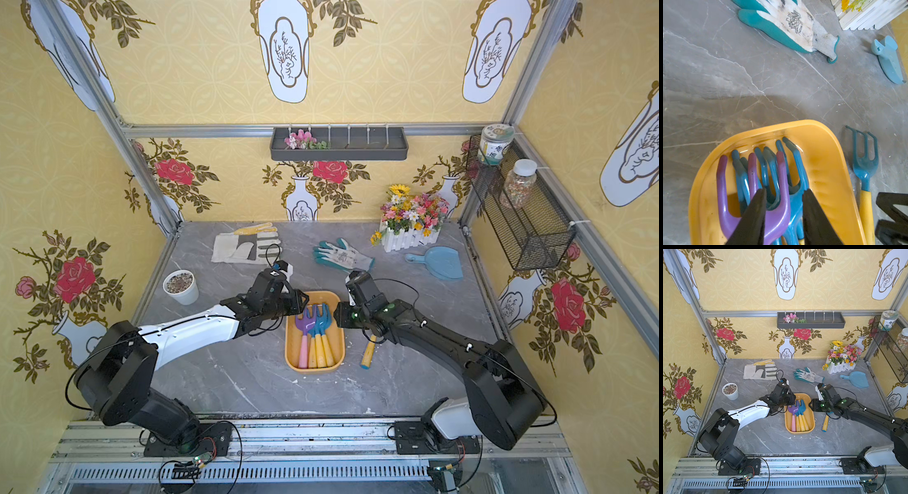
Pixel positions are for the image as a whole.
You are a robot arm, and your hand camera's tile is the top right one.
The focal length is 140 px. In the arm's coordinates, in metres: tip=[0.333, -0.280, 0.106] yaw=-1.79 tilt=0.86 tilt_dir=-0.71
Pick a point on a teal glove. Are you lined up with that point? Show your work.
Teal glove: pixel (789, 19)
Going straight down, the gripper lands at: (753, 182)
Offset right in the picture ≈ 0.061 m
Offset up in the picture ≈ 0.245 m
Picture right, in the arm's axes = (cos(yaw), sin(yaw)) = (cos(-1.79), sin(-1.79)) = (-0.217, -0.976)
Picture up, in the arm's axes = (-sin(yaw), cos(yaw)) = (0.976, -0.217)
Move = offset right · picture right + offset up · picture up = 0.061 · (-0.217, -0.976) + 0.245 · (0.976, -0.217) = (0.226, -0.113) m
Goal = tip + move = (0.333, -0.280) + (0.226, -0.113) = (0.559, -0.393) m
Distance to move = √(0.226² + (-0.113)²) = 0.253 m
Lined up (within 0.02 m)? 0.253 ≥ 0.02, so no
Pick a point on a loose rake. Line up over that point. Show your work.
Loose rake: pixel (864, 166)
Going straight down, the gripper lands at: (753, 182)
Offset right in the picture ≈ 0.217 m
Offset up in the picture ≈ 0.007 m
Picture right, in the arm's axes = (cos(yaw), sin(yaw)) = (cos(-1.79), sin(-1.79)) = (-0.217, -0.976)
Picture up, in the arm's axes = (-sin(yaw), cos(yaw)) = (0.976, -0.217)
Move = offset right · picture right + offset up · picture up = 0.217 · (-0.217, -0.976) + 0.007 · (0.976, -0.217) = (-0.040, -0.213) m
Goal = tip + move = (0.333, -0.280) + (-0.040, -0.213) = (0.293, -0.493) m
Distance to move = √((-0.040)² + (-0.213)²) = 0.217 m
Lined up already (within 0.02 m)? 0.217 ≥ 0.02, so no
